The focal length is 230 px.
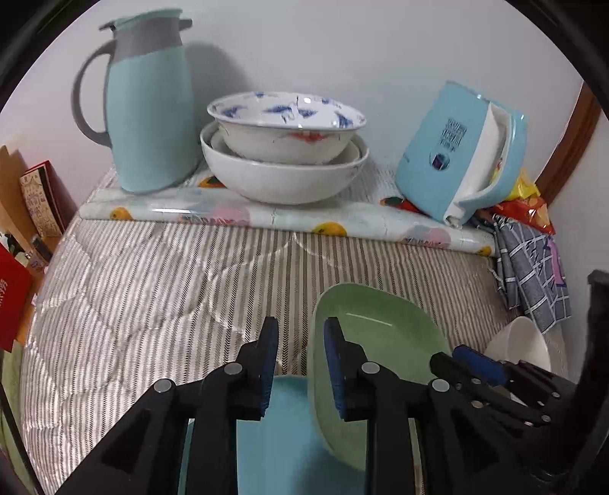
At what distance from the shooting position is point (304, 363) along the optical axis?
0.178 metres

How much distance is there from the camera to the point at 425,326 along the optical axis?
0.620 ft

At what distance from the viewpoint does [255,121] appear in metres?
0.274

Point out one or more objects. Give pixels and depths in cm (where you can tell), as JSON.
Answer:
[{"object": "blue kettle", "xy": [456, 152], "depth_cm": 22.0}, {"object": "light blue plate", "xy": [273, 438]}, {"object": "green plate", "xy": [380, 342], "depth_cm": 18.6}, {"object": "pale blue jug", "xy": [152, 114], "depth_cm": 17.9}]

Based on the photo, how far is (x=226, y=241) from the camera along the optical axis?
0.232 meters

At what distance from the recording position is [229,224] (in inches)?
9.18

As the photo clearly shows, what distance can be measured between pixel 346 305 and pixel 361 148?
0.619 ft

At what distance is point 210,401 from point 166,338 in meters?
0.140

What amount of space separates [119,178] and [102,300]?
174 millimetres

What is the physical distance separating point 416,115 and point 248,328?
1.329 ft

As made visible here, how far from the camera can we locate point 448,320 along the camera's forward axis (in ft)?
0.718

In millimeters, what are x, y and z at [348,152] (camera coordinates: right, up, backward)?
(57, 133, -251)

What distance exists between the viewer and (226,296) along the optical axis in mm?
200

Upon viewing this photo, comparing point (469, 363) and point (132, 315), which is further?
point (132, 315)

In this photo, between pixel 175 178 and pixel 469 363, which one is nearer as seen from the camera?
pixel 469 363

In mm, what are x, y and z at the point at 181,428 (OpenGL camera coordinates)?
(-41, -56, -58)

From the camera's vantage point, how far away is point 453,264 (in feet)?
0.876
